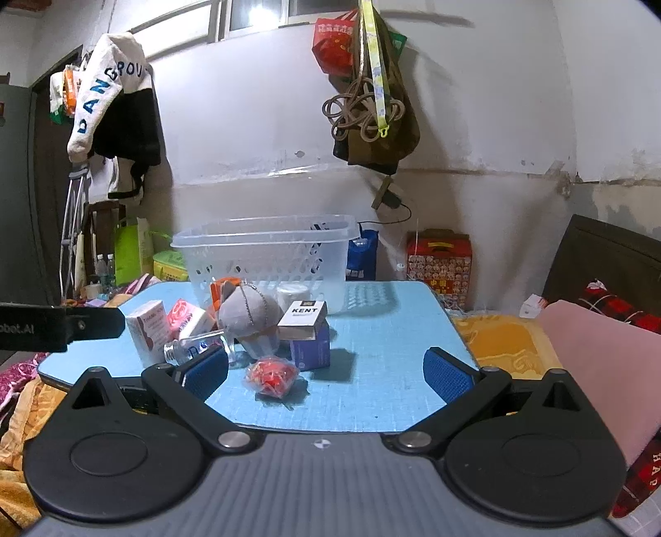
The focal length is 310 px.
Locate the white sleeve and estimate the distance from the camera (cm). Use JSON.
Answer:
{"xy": [97, 97], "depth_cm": 74.5}

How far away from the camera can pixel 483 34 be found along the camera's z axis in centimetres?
84.8

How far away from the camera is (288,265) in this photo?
0.417 m

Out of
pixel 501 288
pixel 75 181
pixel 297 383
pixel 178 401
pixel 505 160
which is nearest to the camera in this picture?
pixel 178 401

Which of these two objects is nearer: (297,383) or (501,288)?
(297,383)

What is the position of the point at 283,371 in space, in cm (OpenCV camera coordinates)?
(-4.0, 8.7, 27.3)

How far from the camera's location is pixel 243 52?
102.5 centimetres

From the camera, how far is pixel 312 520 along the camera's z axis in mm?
36

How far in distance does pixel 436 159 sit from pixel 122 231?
1.328 m

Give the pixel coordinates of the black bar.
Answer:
(48,326)

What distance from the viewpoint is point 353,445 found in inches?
2.18

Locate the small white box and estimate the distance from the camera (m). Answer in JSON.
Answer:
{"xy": [303, 315], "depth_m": 0.294}

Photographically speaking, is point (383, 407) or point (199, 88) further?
point (199, 88)

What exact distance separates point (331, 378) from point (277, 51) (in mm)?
1266

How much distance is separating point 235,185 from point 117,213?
69.0 centimetres

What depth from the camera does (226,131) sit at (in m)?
1.141

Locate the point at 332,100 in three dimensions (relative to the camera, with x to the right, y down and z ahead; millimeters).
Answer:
(18, -573, 886)

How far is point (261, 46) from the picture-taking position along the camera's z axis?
100.9cm

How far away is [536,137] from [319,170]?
91.3cm

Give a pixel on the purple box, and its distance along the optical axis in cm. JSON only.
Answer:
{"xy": [310, 350], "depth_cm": 31.2}

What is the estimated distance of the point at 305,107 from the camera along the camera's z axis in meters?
1.073
